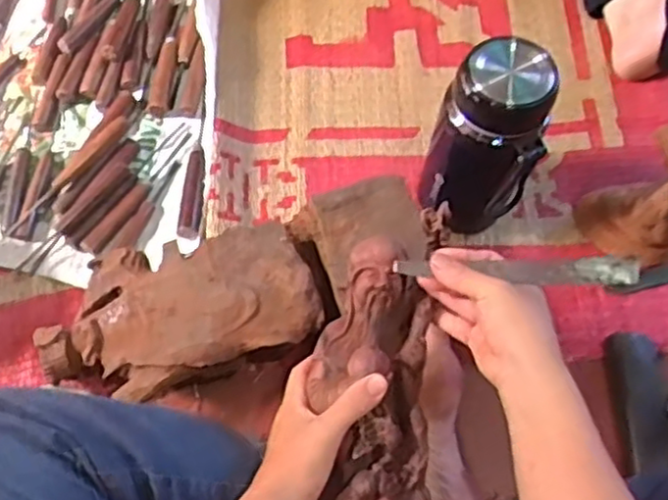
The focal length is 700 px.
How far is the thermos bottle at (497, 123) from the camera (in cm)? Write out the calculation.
Opposite edges: (521, 37), (459, 233)
Actual size ≈ 20.6 cm
Apparent size = √((521 − 459)² + (233 − 37)²) = 206 px
Depth = focal length × actual size / apparent size = 700 × 20.6 / 206 = 70.0 cm
